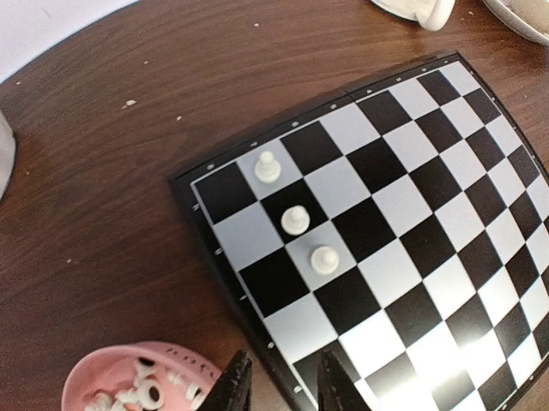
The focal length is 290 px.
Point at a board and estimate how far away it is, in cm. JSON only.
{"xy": [416, 177], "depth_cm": 18.0}
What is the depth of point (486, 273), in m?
0.16
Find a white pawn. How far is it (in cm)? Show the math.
Pixel: (268, 167)
Edge pixels: (259, 159), (277, 177)
Size in the image = sqrt((277 - 259)^2 + (177 - 159)^2) = 25 px
Real size ≈ 1.6 cm
Depth = focal length * real size / size in the image = 290 * 1.6 / 25 = 18.6 cm
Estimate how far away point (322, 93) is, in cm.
21.5
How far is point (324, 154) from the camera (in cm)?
18.4
